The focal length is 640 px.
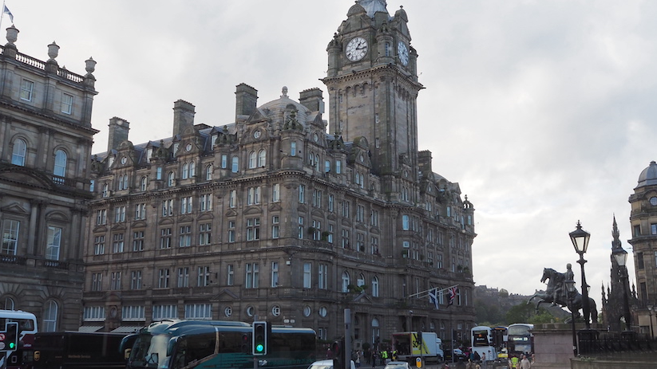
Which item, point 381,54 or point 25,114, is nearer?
point 25,114

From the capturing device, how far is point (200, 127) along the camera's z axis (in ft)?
235

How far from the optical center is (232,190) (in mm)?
63747

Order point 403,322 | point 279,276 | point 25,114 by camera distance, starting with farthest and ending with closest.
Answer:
point 403,322
point 279,276
point 25,114

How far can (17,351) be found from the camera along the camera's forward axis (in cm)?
3356

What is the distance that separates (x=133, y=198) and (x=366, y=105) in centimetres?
2896

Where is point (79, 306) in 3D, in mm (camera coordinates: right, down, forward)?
(-18420, 9030, 47355)

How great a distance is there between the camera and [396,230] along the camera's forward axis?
243 feet

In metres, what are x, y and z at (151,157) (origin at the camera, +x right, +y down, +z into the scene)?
(-19.60, -3.00, 70.85)

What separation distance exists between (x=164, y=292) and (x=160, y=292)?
26.0 inches

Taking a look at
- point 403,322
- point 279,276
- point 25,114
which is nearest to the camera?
point 25,114

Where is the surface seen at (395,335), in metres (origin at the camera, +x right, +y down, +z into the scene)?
(6.24, 14.04, 59.94)

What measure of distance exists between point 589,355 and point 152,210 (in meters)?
53.5

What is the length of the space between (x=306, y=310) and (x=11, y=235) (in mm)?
25845

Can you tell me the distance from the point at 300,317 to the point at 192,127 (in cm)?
2487

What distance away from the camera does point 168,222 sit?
2663 inches

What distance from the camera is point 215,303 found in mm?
61286

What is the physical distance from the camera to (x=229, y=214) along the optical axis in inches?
2483

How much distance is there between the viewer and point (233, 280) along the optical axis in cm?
6149

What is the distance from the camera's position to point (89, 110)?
166ft

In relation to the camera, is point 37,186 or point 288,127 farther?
point 288,127

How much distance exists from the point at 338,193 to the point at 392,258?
1142 cm

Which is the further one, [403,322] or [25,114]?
[403,322]
